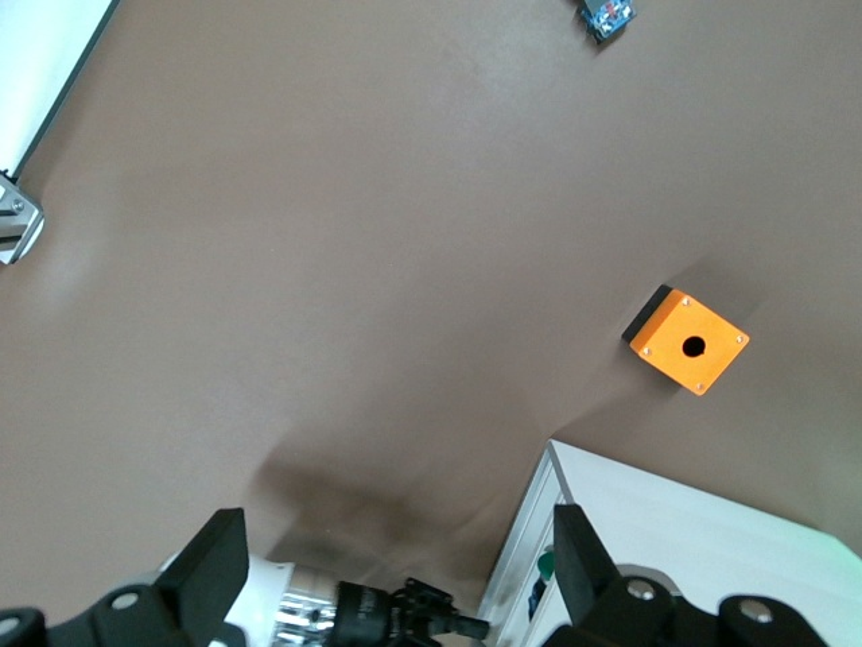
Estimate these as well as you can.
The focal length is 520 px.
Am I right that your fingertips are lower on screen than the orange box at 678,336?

yes

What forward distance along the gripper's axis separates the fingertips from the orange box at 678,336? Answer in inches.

about 12.9 inches

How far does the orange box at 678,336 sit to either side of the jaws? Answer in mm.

right 244 millimeters

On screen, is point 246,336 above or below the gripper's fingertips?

above

